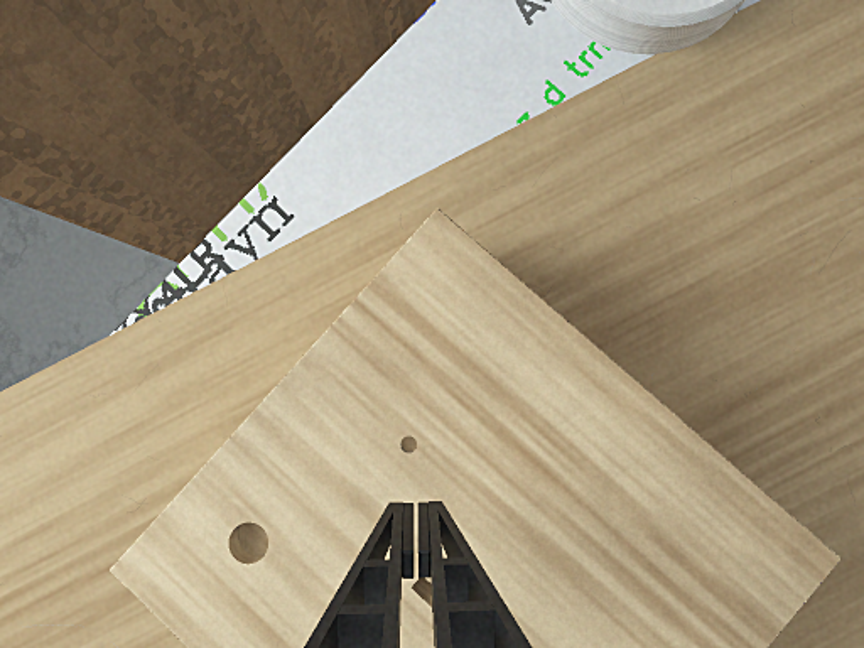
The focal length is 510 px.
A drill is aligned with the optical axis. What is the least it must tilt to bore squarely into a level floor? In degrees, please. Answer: 4
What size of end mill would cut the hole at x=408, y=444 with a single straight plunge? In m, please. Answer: 0.005
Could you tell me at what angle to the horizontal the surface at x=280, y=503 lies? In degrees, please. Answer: 0
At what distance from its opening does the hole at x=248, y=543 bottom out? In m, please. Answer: 0.007
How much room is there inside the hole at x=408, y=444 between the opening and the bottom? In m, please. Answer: 0.003
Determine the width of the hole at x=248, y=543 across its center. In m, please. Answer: 0.011
